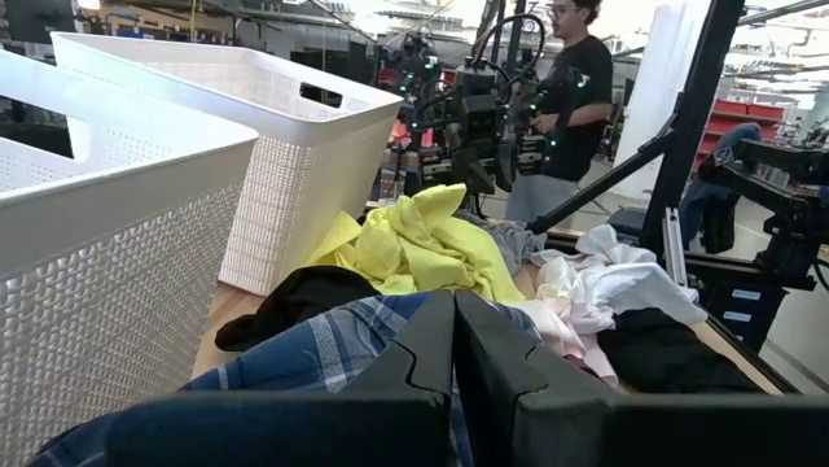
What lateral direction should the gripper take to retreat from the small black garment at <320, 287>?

Right.

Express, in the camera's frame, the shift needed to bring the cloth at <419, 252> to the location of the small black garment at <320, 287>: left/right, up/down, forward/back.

Left by 3.5 inches, then down by 1.1 inches, then back by 3.7 inches.

